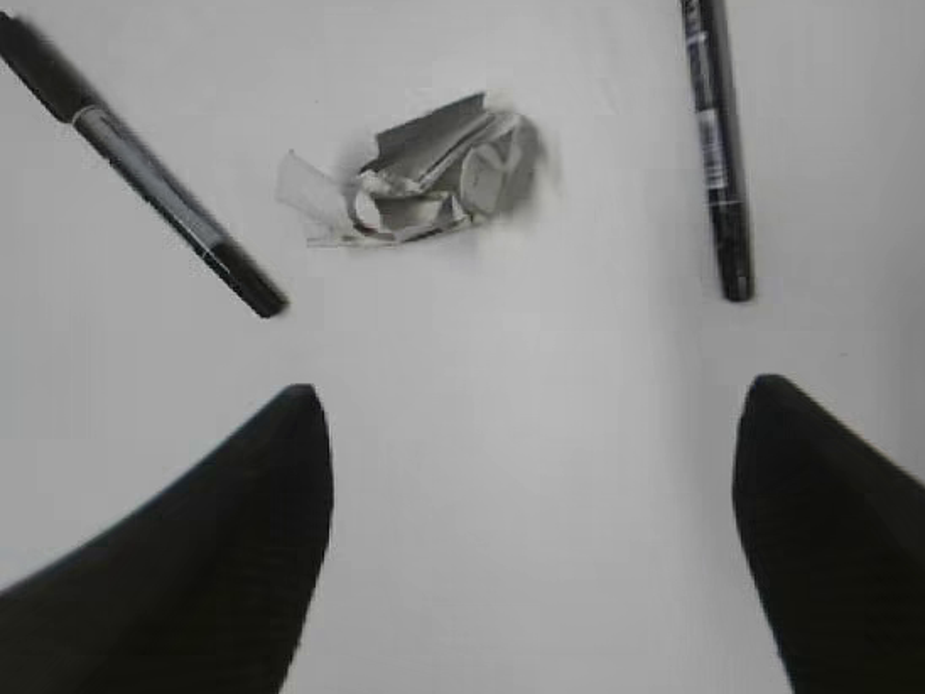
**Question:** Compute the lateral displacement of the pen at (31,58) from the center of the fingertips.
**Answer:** 6.3 in to the left

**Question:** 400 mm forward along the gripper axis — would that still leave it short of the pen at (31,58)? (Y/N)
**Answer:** N

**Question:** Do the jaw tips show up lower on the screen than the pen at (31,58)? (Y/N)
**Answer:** Y

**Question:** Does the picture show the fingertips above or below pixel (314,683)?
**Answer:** above

